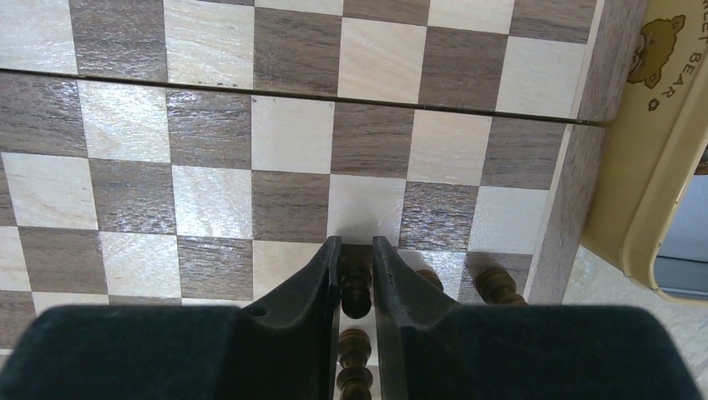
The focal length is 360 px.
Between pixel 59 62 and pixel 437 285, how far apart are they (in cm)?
16.5

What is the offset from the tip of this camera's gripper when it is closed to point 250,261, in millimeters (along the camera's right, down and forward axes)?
(-45, 8, 4)

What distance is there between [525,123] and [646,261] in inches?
2.62

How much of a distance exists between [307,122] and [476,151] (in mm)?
67

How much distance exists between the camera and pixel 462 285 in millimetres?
163

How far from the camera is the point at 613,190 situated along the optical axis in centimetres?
14.7

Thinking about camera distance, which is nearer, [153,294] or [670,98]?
[670,98]

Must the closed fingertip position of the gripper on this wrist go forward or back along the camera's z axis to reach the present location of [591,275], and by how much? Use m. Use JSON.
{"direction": "forward", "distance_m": 0.046}

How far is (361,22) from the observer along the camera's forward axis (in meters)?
0.128

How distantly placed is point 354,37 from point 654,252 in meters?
0.132

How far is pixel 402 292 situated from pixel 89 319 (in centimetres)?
6.5

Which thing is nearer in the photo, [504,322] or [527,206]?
[504,322]

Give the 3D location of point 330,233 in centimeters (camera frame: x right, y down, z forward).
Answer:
(-1.3, 1.2, 15.2)

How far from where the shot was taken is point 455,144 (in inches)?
5.64

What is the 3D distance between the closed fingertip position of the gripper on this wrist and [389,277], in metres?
0.054

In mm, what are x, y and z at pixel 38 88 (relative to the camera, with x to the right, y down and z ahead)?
(-115, -42, 128)

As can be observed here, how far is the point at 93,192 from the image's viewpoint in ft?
0.459

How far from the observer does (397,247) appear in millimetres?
156

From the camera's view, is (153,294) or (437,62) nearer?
(437,62)

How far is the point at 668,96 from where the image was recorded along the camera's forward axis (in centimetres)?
12.9

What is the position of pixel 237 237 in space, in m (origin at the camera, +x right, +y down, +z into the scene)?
(-0.051, 0.013, 0.150)

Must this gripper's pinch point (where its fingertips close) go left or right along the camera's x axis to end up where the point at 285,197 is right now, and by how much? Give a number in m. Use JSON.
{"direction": "left", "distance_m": 0.028}

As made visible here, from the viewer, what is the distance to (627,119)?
143 millimetres

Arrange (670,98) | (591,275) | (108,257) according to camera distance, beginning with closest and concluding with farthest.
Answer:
(670,98), (108,257), (591,275)

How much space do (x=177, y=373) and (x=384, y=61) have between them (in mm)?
125

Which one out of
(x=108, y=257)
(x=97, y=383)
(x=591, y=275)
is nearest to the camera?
(x=97, y=383)

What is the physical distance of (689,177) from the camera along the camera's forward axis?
0.119 meters
